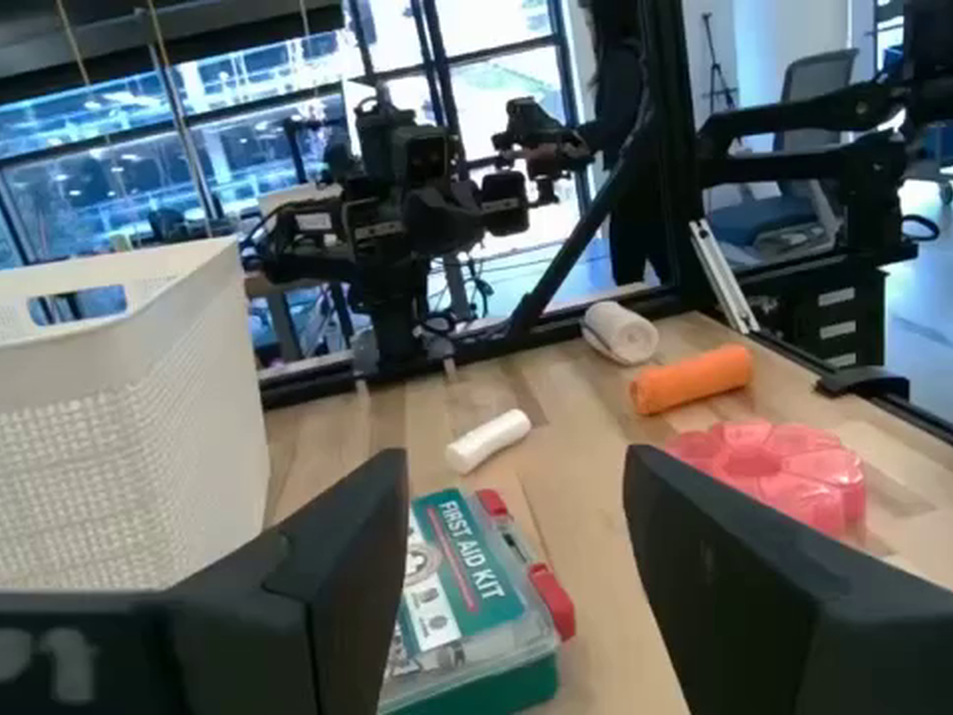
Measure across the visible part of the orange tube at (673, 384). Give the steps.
True size ~ 11.3 cm
Edge pixels: (631, 398), (750, 360)
Apparent size = sqrt((750 - 631)**2 + (398 - 360)**2) = 125 px
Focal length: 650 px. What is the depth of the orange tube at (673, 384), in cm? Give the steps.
Distance from the camera = focal length * true size / apparent size = 650 * 11.3 / 125 = 58.8 cm
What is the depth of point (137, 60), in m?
3.89
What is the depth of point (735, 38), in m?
3.76
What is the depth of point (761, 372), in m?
0.58
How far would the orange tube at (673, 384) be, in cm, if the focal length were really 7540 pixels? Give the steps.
Distance from the camera = focal length * true size / apparent size = 7540 * 11.3 / 125 = 681.6 cm
